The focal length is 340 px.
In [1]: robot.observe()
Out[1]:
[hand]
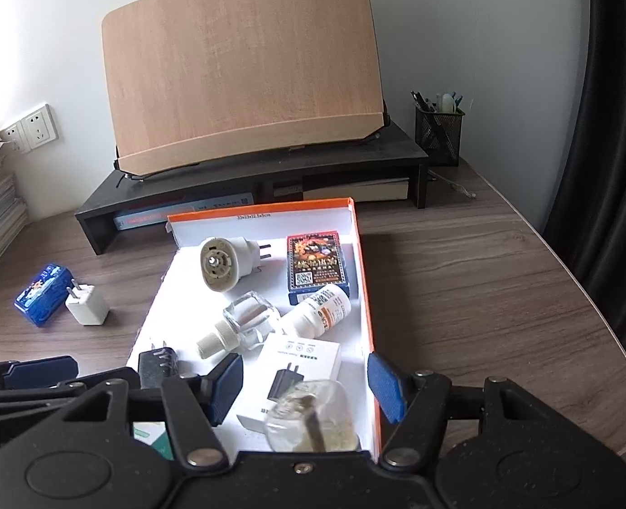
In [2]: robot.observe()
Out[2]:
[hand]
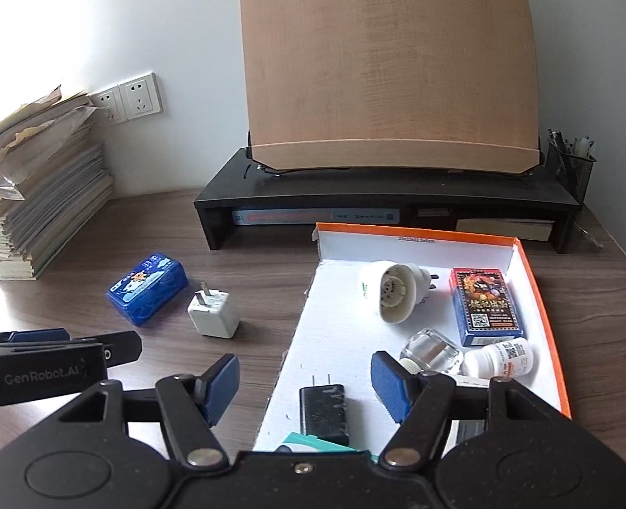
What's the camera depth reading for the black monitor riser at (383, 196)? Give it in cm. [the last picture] It's roughly 36.6 cm from the lens.
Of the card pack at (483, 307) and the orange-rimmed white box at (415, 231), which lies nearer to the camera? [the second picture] Going with the card pack.
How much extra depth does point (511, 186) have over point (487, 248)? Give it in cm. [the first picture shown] Roughly 30.8 cm.
